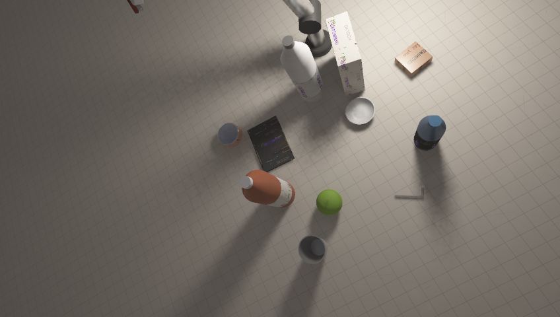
is the bowl at x=360, y=110 nearer to camera compared to the bottle at x=302, y=69
Write 1 for yes and 0 for no. Answer: 0
What is the depth value of pixel x=364, y=263? Roughly is fine. Tell me briefly. Answer: 37 inches, roughly.
Could you work out the distance between pixel x=221, y=134 and the bowl at x=360, y=110? Roughly is fine. Tell me briefly. Answer: roughly 19 inches
